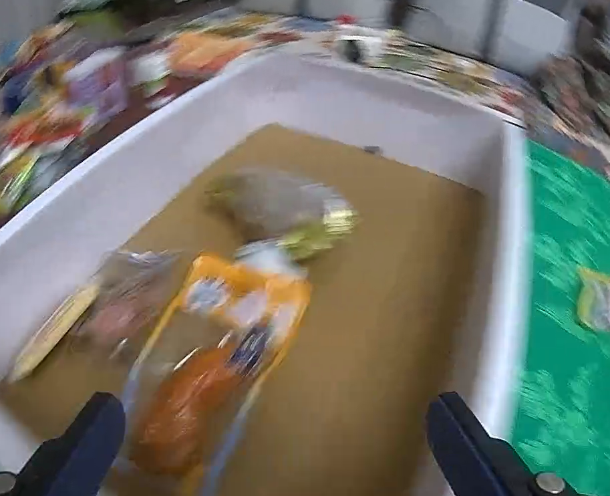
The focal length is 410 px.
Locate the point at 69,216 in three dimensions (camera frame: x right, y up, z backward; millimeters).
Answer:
(-173, 26, -270)

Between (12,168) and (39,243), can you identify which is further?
(12,168)

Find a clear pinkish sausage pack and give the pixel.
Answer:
[120, 303]

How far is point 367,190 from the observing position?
1.443 feet

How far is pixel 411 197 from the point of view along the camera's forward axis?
0.439 meters

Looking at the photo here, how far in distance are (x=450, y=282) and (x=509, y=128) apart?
0.188m

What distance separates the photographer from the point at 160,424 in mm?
219

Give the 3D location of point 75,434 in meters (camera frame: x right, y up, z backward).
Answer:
(-0.052, -0.042, -0.076)

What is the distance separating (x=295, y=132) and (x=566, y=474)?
18.75 inches

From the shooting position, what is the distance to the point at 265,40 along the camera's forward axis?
3.610ft

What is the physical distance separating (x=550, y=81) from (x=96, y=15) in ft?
4.800

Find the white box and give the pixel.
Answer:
(500,306)

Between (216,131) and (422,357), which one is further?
(216,131)

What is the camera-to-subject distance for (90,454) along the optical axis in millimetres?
77

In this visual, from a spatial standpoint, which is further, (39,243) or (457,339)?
(457,339)

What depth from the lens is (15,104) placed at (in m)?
0.614

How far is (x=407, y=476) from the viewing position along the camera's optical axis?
0.228 metres

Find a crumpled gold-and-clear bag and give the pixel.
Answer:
[286, 212]

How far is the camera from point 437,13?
113.1cm

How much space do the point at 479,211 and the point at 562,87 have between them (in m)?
0.876
